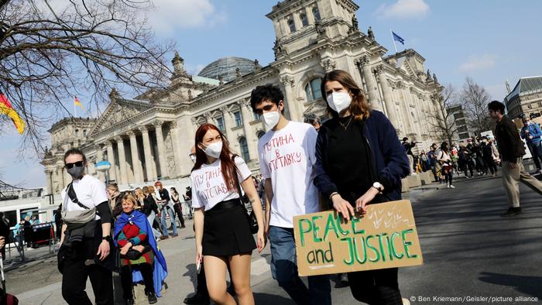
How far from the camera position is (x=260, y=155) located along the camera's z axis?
360cm

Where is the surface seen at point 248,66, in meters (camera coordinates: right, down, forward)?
(-4.42, -17.29, 68.25)

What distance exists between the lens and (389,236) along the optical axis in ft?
7.91

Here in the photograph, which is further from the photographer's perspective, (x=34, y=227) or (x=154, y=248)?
(x=34, y=227)

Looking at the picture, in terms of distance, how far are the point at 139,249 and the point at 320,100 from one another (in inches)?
1330

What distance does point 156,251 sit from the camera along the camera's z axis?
5574 mm

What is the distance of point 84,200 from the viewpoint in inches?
160

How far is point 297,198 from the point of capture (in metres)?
3.16

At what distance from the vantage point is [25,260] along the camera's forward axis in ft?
45.9

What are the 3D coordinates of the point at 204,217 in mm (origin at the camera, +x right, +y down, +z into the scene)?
(-686, 670, 3488)

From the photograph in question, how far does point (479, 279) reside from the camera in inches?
154

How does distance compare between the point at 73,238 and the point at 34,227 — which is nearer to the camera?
the point at 73,238

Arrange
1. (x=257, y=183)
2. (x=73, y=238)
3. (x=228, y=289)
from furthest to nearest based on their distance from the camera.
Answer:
(x=257, y=183) > (x=228, y=289) > (x=73, y=238)

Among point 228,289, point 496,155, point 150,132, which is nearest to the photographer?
point 228,289

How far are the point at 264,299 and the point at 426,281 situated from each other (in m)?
2.07

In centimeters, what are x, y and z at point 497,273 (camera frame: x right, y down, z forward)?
(265, 142, 398)

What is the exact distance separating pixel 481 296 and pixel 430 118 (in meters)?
63.9

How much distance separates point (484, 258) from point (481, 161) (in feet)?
57.8

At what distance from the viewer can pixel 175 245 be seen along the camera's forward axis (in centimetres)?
1087

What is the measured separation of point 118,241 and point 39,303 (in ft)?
6.72

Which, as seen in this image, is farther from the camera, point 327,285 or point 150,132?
point 150,132

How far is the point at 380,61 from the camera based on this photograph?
3828 centimetres

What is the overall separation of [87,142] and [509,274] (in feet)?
243
